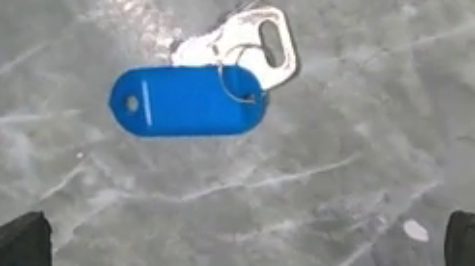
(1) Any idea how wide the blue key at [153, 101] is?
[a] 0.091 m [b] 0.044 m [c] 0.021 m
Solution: c
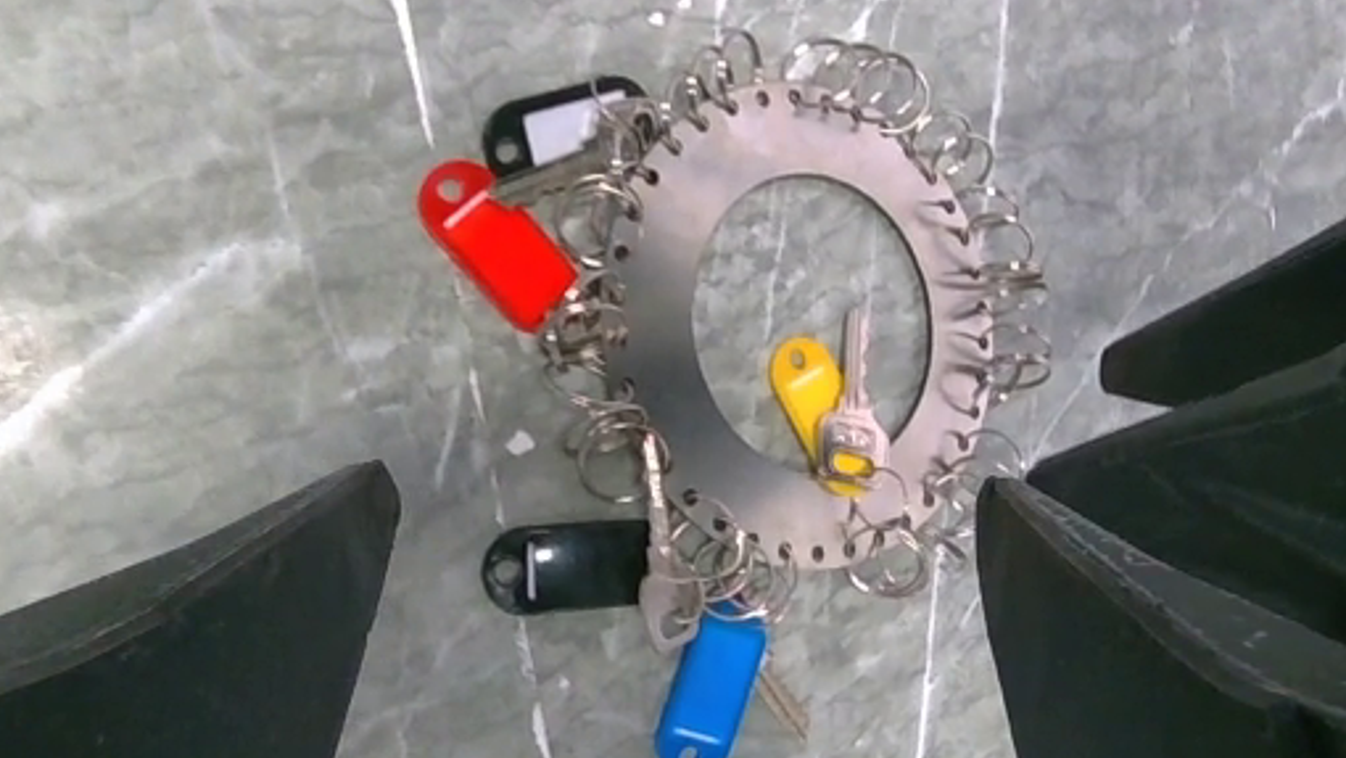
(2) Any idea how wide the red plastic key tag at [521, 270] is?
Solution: 0.022 m
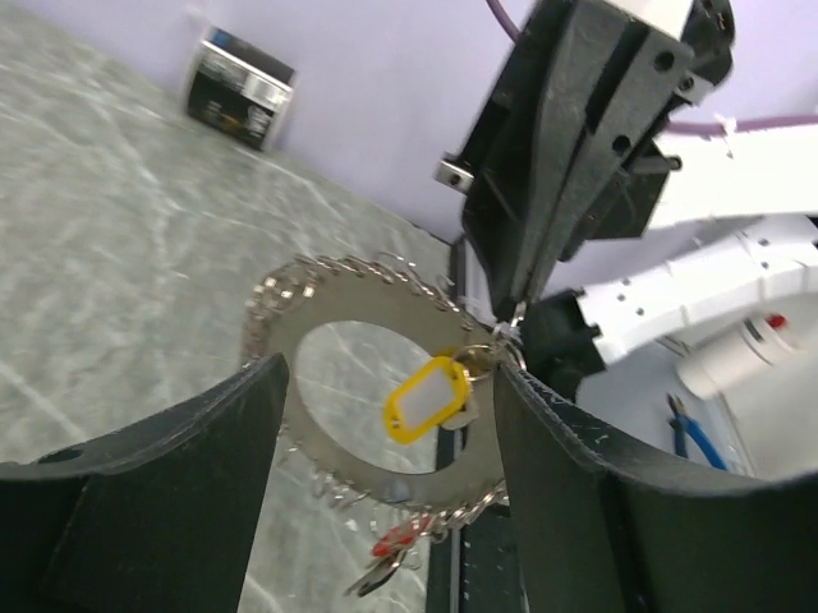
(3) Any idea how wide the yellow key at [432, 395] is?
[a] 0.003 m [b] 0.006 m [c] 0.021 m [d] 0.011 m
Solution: c
